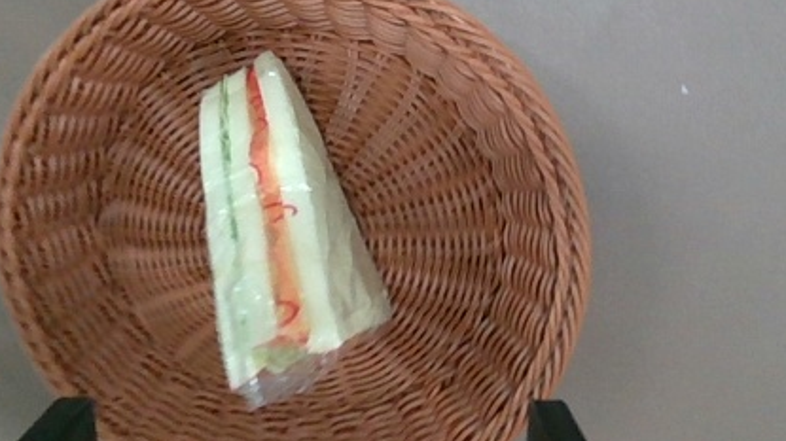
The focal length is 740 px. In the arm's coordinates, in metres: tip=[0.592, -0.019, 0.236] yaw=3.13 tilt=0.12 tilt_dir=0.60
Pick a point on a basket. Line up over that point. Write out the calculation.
Basket: at (449, 146)
Where the gripper would land: (387, 176)
Error right in the picture ≈ 0.032 m
Error up in the picture ≈ 0.015 m
Picture right, in the arm's axes = (cos(yaw), sin(yaw)) = (cos(3.13), sin(3.13)) = (-1.000, 0.012)
Picture up, in the arm's axes = (-sin(yaw), cos(yaw)) = (-0.012, -1.000)
Move = error right × picture right + error up × picture up = 0.032 × (-1.000, 0.012) + 0.015 × (-0.012, -1.000) = (-0.032, -0.015) m
Target = tip + move = (0.592, -0.019) + (-0.032, -0.015) = (0.560, -0.034) m
Distance to move = √((-0.032)² + (-0.015)²) = 0.035 m
Lined up already (within 0.02 m)? 0.035 ≥ 0.02, so no
